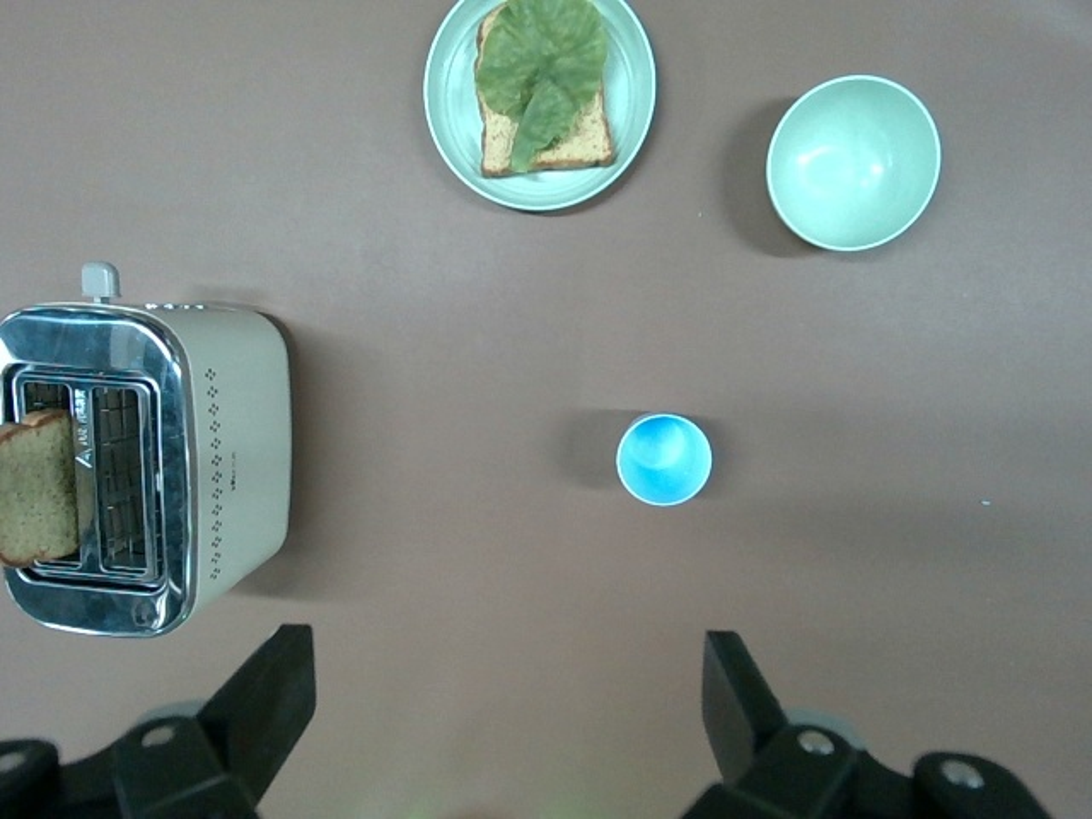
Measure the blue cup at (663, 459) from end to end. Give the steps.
Physical size ≈ 8.1 cm
Edge pixels: (616, 459), (710, 459)
Size in the image = 710 − 616 = 94 px
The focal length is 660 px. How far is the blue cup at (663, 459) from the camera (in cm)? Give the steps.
Depth = focal length × physical size / size in the image = 660 × 8.1 / 94 = 56.9 cm
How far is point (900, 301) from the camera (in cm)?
59.0
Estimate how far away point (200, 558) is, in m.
0.498
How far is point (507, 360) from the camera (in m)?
0.623
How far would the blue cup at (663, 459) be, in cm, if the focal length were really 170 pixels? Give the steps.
Depth = focal length × physical size / size in the image = 170 × 8.1 / 94 = 14.6 cm
